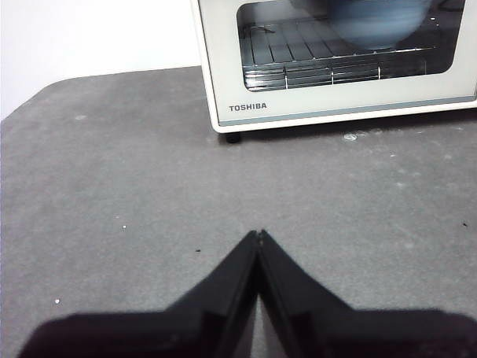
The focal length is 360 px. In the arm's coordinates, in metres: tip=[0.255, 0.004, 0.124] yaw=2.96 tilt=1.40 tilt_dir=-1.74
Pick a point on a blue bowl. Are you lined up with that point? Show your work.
Blue bowl: at (379, 15)
Spot straight below the gripper: below the picture
Offset right in the picture: about 0.126 m
Offset up in the picture: about 0.287 m
Picture right, in the arm's axes = (cos(yaw), sin(yaw)) = (cos(2.96), sin(2.96)) = (-0.984, 0.181)
Picture up, in the arm's axes = (-sin(yaw), cos(yaw)) = (-0.181, -0.984)
Move = offset right * picture right + offset up * picture up = 0.126 * (-0.984, 0.181) + 0.287 * (-0.181, -0.984) = (-0.176, -0.260) m
Target = tip + move = (0.255, 0.004) + (-0.176, -0.260) = (0.079, -0.256) m
Length of the move = sqrt((-0.176)^2 + (-0.260)^2) = 0.314 m
Lined up (within 0.02 m)? 0.314 >= 0.02, so no
